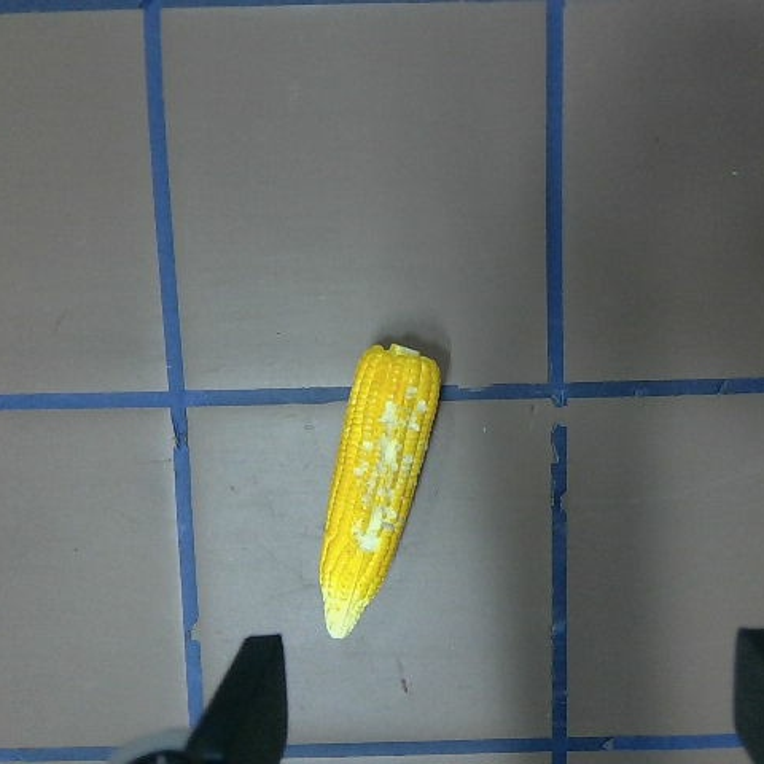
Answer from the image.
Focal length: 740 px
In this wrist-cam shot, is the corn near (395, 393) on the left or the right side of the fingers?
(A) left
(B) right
A
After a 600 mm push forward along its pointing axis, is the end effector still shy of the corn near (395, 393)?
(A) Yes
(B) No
B
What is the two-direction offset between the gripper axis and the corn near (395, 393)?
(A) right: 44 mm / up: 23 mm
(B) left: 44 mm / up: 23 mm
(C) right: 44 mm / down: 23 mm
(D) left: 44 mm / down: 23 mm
B
